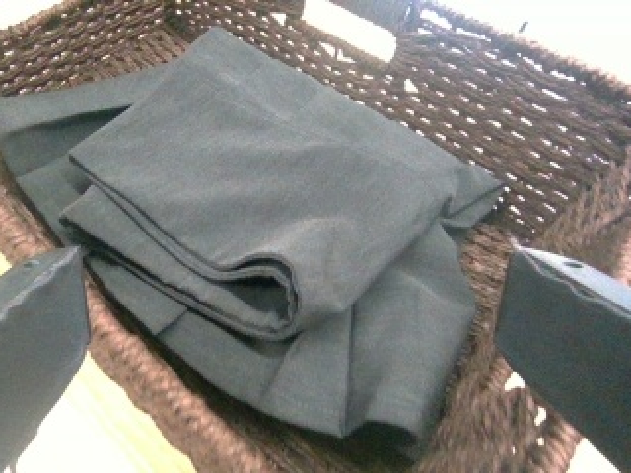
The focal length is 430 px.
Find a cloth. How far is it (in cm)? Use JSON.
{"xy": [267, 211], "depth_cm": 25.6}
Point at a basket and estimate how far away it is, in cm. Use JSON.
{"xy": [529, 113], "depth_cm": 25.6}
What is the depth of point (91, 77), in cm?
37.1
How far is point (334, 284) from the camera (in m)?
0.207
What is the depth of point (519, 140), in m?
0.269
